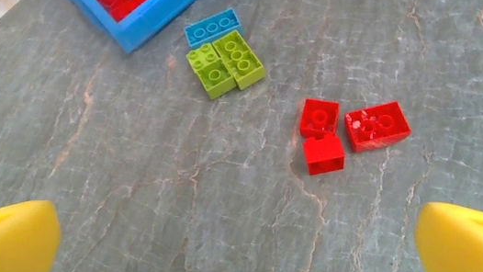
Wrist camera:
<question>If the camera image were mistakenly flipped horizontally, would the red legos appear to the left or right of the gripper?</question>
<answer>left</answer>
<question>Turn the image upside down: which of the light blue lego at (212, 28) or the red legos would now appear higher?</question>
<answer>the red legos</answer>
<question>Judging by the camera image, is 'the gripper is not to the right of the red legos' false or true?</question>
<answer>true</answer>
<question>Treating the image as a 2D array with row 0 at the bottom, is the red legos in a higher-numbered row than the light blue lego at (212, 28)?</question>
<answer>no</answer>
